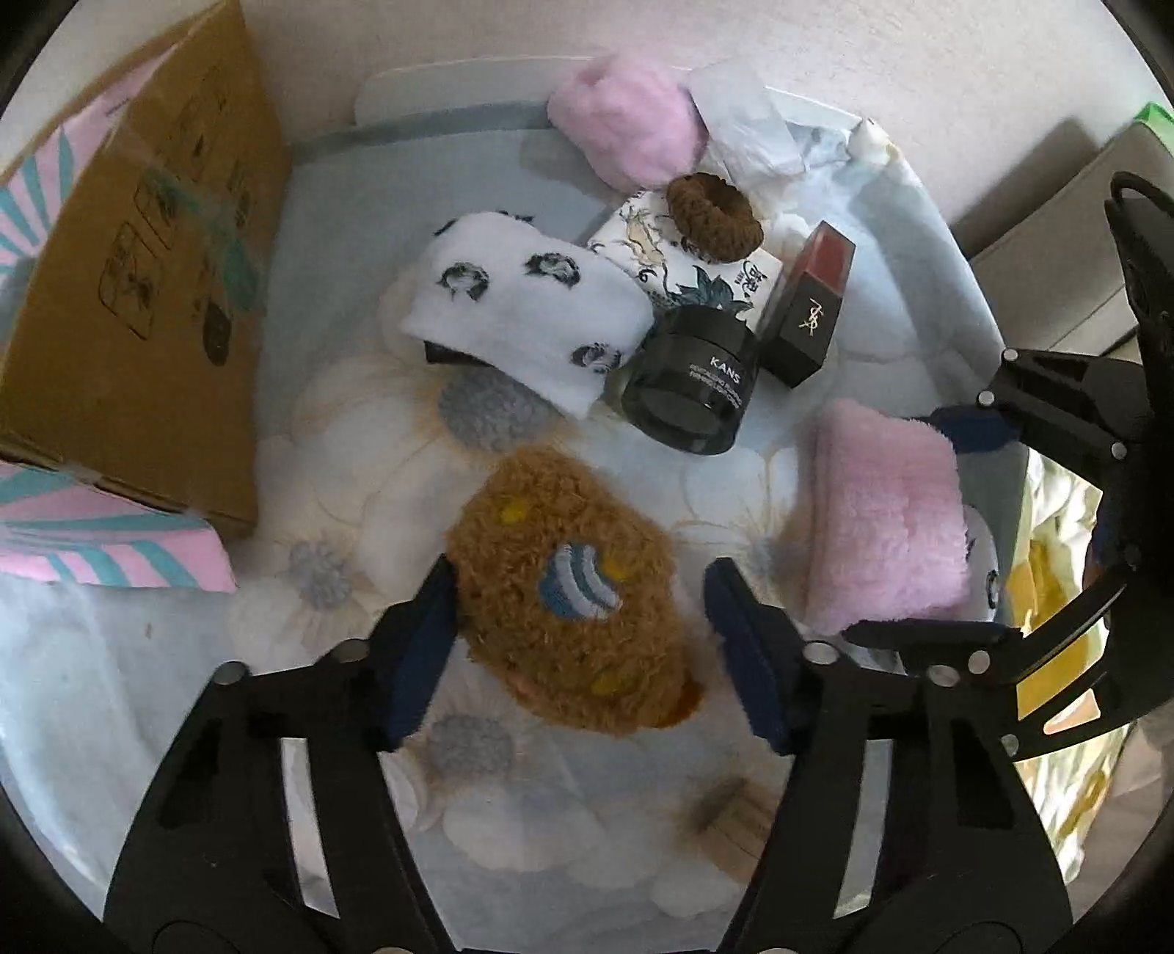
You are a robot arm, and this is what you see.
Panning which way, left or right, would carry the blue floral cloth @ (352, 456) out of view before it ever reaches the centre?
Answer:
Right.
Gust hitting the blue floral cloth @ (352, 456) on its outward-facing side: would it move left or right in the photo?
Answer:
Right.
